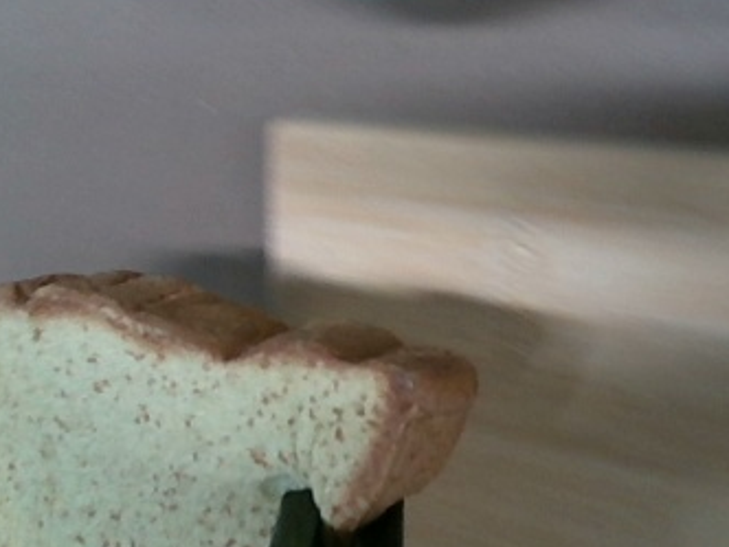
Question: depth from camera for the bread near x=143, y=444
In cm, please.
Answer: 17.8 cm

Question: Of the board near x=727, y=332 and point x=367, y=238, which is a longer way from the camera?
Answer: point x=367, y=238

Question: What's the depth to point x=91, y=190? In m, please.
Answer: 0.275 m

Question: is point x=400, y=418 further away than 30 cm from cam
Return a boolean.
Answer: false

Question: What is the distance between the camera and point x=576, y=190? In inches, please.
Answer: 7.4 in

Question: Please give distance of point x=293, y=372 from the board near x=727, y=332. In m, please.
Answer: 0.094 m

